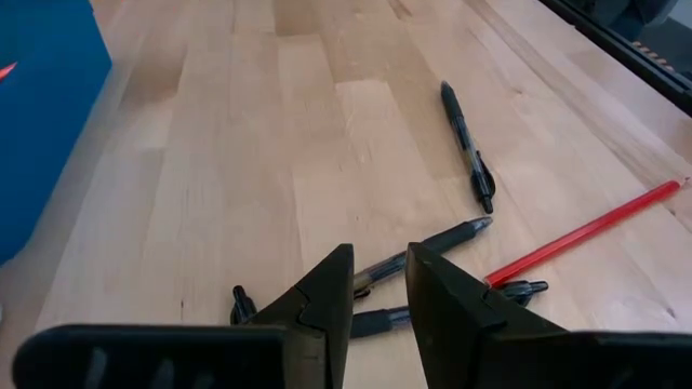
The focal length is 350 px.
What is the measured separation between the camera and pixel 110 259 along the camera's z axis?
0.664ft

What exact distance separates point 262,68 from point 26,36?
21.3 centimetres

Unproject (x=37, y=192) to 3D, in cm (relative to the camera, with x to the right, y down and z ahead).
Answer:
(-19.6, -0.3, 21.8)

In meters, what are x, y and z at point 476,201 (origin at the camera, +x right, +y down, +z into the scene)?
(0.083, 0.002, 0.228)

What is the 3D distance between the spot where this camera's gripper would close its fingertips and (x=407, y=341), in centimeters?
8.3

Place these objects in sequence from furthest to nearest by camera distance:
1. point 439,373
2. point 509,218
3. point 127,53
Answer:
point 127,53
point 509,218
point 439,373

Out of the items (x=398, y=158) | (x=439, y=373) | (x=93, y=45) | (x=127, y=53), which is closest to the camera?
(x=439, y=373)

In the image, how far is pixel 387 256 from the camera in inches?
7.99

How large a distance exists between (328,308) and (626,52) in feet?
1.42

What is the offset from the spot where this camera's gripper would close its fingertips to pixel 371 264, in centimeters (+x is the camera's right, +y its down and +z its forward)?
(0.3, 1.9, 9.0)

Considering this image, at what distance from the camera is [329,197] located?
231 millimetres

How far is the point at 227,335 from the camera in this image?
0.03 m

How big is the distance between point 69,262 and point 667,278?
0.34 meters

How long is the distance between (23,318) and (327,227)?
166 millimetres

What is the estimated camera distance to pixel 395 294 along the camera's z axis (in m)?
0.19

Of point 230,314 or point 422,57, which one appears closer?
point 230,314

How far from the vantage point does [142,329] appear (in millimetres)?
35

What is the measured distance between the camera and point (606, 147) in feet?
0.85

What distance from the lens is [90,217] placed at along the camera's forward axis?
222 millimetres

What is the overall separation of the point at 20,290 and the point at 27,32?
10.32 inches

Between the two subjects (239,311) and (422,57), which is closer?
(239,311)

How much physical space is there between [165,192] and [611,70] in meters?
0.40

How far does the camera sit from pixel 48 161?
230 millimetres

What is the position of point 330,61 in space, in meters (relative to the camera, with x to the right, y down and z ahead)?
(-0.018, -0.134, 0.341)

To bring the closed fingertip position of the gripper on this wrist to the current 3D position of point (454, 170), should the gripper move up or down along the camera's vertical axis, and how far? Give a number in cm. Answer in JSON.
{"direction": "up", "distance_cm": 3.9}

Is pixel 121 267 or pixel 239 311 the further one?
pixel 121 267

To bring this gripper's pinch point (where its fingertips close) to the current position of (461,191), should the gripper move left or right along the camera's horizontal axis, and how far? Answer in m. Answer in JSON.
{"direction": "right", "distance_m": 0.065}
